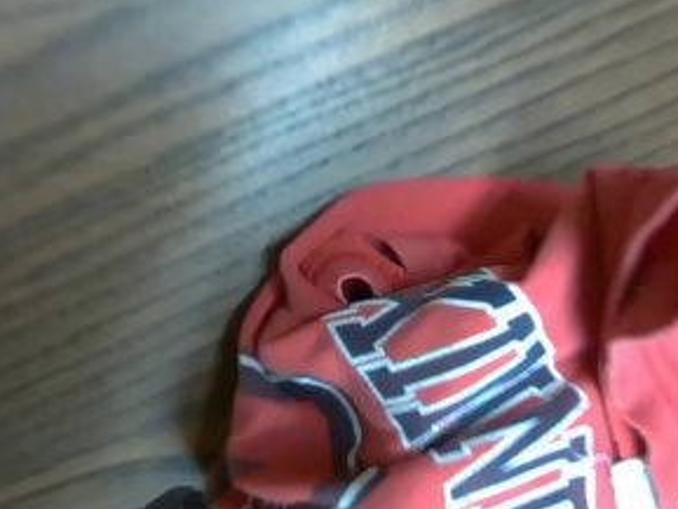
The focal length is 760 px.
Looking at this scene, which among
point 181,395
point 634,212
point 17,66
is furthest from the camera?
point 181,395

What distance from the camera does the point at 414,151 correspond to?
24.1 centimetres

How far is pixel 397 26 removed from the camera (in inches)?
9.21

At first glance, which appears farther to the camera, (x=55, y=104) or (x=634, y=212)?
(x=55, y=104)

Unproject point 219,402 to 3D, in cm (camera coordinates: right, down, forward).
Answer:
(-3.6, 4.6, 24.3)

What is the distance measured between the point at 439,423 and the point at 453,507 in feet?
0.069

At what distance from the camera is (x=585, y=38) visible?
24.5 cm

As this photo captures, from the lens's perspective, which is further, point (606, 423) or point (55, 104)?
point (55, 104)

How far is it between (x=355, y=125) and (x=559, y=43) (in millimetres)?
74

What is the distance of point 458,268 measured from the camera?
22.2 centimetres

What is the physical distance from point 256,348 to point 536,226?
0.086 metres

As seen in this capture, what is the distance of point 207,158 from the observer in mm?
231

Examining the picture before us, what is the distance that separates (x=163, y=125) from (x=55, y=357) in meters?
0.074

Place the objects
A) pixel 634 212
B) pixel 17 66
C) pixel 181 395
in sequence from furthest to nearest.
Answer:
1. pixel 181 395
2. pixel 17 66
3. pixel 634 212

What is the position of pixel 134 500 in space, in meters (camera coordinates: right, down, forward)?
(-0.061, 0.075, 0.243)

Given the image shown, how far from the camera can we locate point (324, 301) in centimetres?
20.1

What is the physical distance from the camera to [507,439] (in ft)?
0.611

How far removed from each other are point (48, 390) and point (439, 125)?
0.141 meters

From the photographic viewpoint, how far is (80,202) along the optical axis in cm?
22.7

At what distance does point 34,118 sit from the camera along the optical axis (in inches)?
8.70

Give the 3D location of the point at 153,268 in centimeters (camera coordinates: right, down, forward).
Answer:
(-5.3, 0.4, 23.3)

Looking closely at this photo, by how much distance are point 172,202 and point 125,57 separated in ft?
0.138
